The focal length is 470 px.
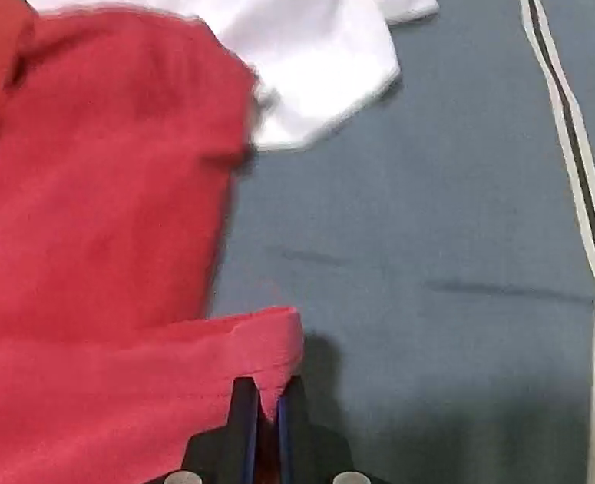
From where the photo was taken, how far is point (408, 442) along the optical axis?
13.1 centimetres

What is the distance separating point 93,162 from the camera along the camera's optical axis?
0.568ft

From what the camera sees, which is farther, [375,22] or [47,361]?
[375,22]

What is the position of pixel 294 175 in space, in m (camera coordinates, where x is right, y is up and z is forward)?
(-0.001, 0.025, 0.177)

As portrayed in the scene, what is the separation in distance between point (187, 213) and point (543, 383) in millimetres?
135

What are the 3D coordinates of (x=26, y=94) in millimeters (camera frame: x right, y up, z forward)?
(-134, 76, 199)

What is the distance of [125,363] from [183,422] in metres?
0.03

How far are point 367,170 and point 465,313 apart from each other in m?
0.06

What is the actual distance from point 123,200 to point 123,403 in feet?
0.25

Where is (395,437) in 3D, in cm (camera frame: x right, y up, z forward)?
(3.0, -5.9, 13.2)

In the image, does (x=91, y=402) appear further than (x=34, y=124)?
No

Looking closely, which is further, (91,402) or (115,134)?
(115,134)

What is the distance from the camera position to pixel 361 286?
0.15m

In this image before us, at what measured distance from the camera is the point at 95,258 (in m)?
0.15

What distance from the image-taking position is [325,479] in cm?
7.6

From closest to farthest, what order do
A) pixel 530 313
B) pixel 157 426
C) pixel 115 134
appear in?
pixel 157 426 < pixel 530 313 < pixel 115 134

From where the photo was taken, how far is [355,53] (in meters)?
0.19

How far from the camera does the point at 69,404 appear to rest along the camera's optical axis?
0.12 metres

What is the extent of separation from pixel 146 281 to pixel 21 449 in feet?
0.23

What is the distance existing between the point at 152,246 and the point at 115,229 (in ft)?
0.05

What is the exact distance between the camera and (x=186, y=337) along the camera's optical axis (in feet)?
0.45

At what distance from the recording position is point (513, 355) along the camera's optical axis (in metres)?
0.14

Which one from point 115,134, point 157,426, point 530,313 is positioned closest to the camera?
point 157,426
